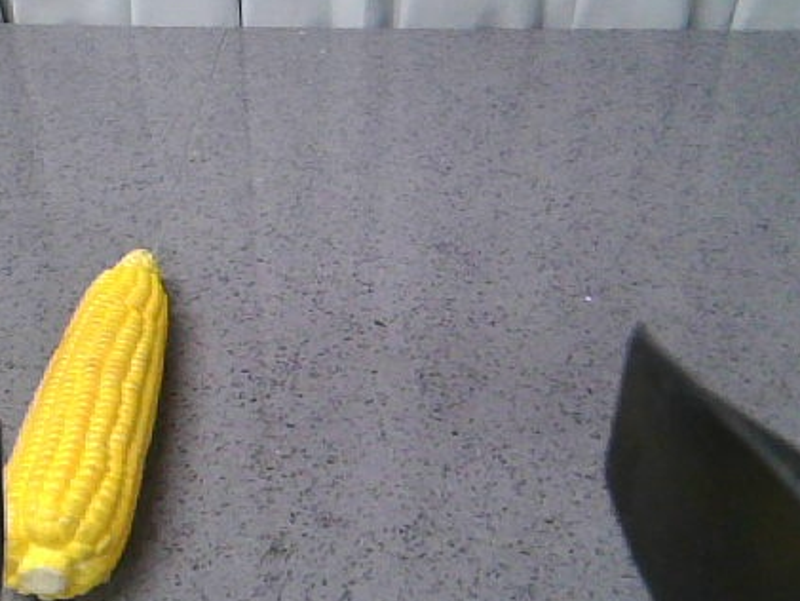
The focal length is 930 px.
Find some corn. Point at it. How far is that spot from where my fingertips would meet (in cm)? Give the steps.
Where the fingertips would meet: at (305, 440), depth ≈ 11.7 cm
Corn: at (73, 472), depth ≈ 32.9 cm
Forward = object depth - fingertip depth = 32.9 - 11.7 = 21.2 cm
Right of the fingertips ≈ -7.6 cm
Down from the fingertips ≈ 6.9 cm
Distance = sqrt(forward^2 + right^2 + down^2) = sqrt(21.2^2 + (-7.6)^2 + 6.9^2) = 23.6 cm
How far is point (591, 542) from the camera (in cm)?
35.6
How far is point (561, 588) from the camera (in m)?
0.341
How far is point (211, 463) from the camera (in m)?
0.390
